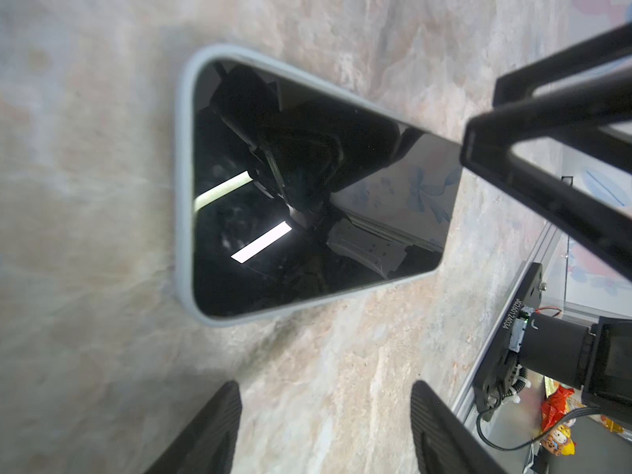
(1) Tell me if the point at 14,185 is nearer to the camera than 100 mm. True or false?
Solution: true
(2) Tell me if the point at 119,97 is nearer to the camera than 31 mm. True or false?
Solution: false
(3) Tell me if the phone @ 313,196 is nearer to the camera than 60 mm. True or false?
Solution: false
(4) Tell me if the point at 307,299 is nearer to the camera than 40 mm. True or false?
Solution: false
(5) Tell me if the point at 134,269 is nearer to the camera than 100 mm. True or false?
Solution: true
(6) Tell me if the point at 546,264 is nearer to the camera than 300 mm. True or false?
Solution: false
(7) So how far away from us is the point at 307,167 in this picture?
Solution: 96 mm
